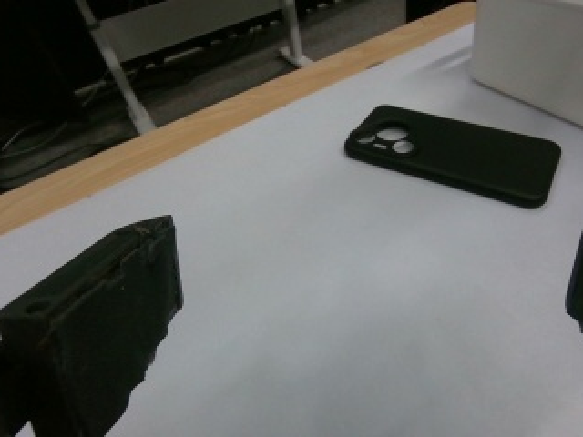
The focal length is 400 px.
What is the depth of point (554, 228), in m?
0.265
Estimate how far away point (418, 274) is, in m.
0.250
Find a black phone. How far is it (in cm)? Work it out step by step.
Pixel: (496, 162)
Opposite edges: (362, 124), (553, 178)
Span in pixels = sqrt((553 - 362)^2 + (178 - 124)^2) = 198 px
Actual span: about 15.7 cm
Depth = focal length * actual span / span in pixels = 400 * 15.7 / 198 = 31.7 cm
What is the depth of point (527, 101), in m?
0.362
